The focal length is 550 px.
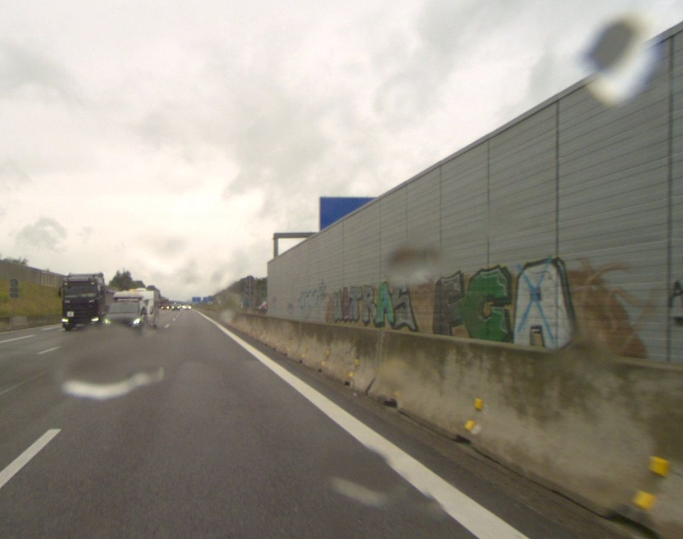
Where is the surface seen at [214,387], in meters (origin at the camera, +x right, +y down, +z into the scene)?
(-2.47, 2.28, 10.32)

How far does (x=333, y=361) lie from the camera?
1115 cm

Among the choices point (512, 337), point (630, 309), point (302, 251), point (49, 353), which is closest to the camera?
point (630, 309)

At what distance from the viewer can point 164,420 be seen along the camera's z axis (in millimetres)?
7546

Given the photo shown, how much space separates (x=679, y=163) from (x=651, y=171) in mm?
340

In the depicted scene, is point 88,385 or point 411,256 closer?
point 88,385

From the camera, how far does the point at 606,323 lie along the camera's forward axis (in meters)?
8.87

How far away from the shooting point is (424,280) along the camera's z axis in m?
14.6

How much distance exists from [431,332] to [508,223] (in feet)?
12.3

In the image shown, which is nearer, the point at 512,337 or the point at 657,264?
the point at 657,264

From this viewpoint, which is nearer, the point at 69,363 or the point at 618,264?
the point at 618,264

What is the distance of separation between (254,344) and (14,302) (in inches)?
1459

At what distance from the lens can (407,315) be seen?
15574 millimetres

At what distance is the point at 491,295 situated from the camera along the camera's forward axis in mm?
11612

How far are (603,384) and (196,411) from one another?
5.78 metres

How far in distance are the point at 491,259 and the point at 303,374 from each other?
4379 mm

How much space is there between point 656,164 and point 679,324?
77.8 inches

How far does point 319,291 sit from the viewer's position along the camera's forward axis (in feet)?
82.8

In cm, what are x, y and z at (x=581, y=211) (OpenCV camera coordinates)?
(325, -79, 934)

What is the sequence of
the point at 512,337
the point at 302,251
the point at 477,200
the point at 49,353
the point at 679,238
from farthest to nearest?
the point at 302,251, the point at 49,353, the point at 477,200, the point at 512,337, the point at 679,238

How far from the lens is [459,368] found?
6.27 m

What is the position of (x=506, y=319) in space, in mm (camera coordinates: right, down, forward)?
(2787, 962, 11230)

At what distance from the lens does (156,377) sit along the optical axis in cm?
1161
